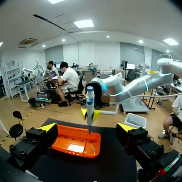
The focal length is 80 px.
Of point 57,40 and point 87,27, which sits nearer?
point 87,27

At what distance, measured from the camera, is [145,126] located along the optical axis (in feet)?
3.473

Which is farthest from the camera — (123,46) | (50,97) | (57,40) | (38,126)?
(123,46)

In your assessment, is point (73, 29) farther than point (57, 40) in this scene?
No

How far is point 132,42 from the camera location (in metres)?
3.724

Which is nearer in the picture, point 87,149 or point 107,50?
point 87,149

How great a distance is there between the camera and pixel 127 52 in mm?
4328

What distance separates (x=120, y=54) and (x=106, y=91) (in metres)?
4.928

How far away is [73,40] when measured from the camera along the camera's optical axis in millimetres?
4004

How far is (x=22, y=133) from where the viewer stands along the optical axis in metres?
1.050

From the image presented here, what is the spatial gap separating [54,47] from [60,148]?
6.134m

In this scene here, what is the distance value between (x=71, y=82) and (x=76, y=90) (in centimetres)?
25.0

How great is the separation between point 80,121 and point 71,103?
33.16 inches

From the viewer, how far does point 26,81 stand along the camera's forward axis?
7.750ft

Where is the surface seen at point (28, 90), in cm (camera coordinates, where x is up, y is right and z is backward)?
(7.6, -344.4, -352.6)

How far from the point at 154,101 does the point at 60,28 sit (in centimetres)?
452.6

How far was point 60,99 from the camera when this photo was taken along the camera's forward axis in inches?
99.38

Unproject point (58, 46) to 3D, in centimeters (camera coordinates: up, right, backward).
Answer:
(319.1, -220.5, -467.9)

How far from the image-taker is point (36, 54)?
14.087 ft

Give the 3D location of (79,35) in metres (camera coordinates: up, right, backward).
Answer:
(2.672, -0.526, -3.190)

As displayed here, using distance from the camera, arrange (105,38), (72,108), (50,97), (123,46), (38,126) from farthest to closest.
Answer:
(123,46) > (105,38) > (50,97) > (72,108) > (38,126)

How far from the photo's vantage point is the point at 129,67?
418.4 centimetres

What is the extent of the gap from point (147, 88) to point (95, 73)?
384.4cm
